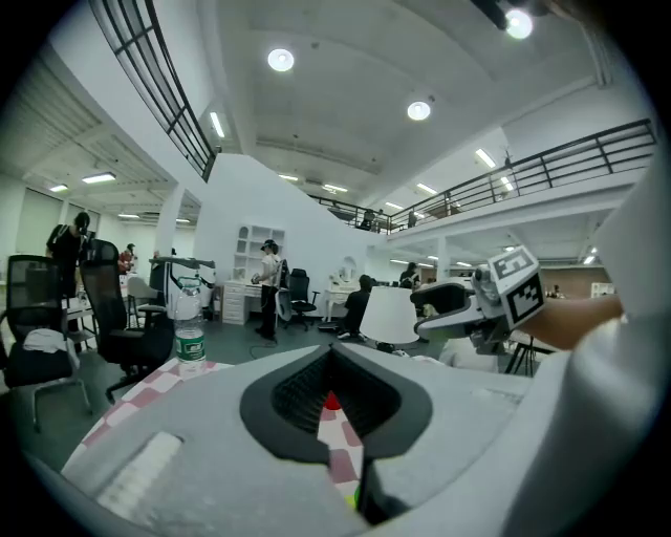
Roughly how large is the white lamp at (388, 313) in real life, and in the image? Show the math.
Real span: about 18.0 cm
Edges: (388, 287), (388, 343)
Span in pixels = 343 - 287 = 56 px
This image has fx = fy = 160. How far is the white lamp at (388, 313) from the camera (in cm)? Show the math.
Depth = focal length * real span / span in pixels = 160 * 18.0 / 56 = 51.4 cm
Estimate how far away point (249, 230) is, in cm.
293.5
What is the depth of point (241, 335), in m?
2.17
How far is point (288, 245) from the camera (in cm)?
328.7
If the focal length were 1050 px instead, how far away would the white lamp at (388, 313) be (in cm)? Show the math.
Depth = focal length * real span / span in pixels = 1050 * 18.0 / 56 = 337.5 cm
